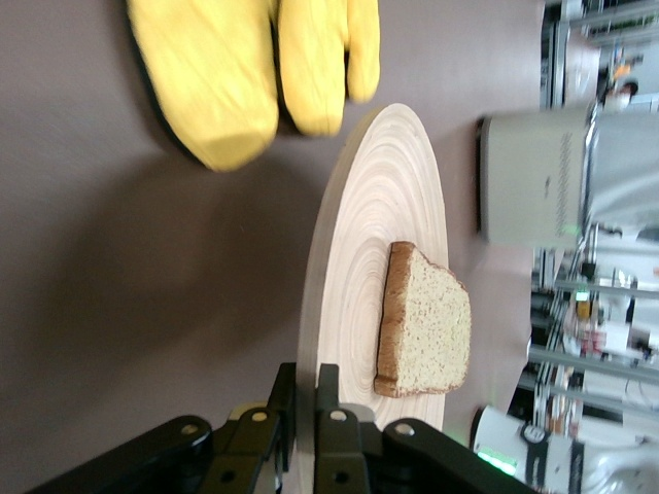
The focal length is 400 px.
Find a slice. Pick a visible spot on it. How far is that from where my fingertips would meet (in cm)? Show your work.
Where the fingertips would meet: pixel (307, 402), depth ≈ 16.4 cm
Slice: pixel (426, 313), depth ≈ 30.3 cm
Ahead = object depth − fingertip depth = 30.3 − 16.4 = 13.9 cm
Right of the fingertips ≈ 8.2 cm
Down from the fingertips ≈ -1.5 cm
Total distance = √(ahead² + right² + down²) = √(13.9² + 8.2² + (-1.5)²) = 16.2 cm
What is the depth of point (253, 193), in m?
0.286
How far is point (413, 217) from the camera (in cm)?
31.1
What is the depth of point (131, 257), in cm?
21.6
